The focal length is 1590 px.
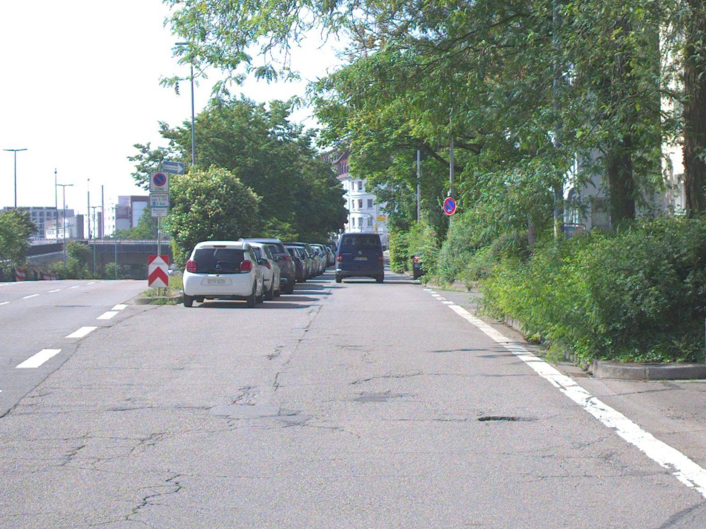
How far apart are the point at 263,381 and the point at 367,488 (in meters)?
7.03

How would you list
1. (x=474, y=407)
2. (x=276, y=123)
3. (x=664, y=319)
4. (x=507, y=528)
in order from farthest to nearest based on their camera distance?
(x=276, y=123)
(x=664, y=319)
(x=474, y=407)
(x=507, y=528)

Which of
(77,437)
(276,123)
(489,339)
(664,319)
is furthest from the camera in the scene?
(276,123)

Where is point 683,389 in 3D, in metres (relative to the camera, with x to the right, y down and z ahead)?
(3.29, 1.23, 15.74)

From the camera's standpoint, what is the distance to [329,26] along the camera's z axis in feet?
65.9

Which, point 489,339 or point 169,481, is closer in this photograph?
point 169,481

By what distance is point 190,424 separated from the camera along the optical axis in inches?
503

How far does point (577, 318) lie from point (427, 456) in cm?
771

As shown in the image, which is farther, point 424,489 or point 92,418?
point 92,418

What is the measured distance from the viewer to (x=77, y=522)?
8.42 meters

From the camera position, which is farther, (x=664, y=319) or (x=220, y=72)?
(x=220, y=72)

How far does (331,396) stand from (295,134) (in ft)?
201

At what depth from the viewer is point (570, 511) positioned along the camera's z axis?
28.6 ft

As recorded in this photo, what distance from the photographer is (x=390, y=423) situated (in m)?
12.8

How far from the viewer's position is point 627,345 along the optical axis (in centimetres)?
1776

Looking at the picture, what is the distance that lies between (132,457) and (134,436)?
1.13 m

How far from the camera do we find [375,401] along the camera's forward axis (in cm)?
1456

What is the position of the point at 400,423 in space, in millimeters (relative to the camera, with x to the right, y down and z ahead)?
(387, 1280, 12866)

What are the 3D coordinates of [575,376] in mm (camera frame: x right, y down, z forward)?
(2369, 1194, 16927)

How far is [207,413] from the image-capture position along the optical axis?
44.4 ft

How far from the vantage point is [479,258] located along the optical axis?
51.4 metres

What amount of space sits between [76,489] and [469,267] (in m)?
42.3

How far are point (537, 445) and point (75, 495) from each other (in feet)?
12.2
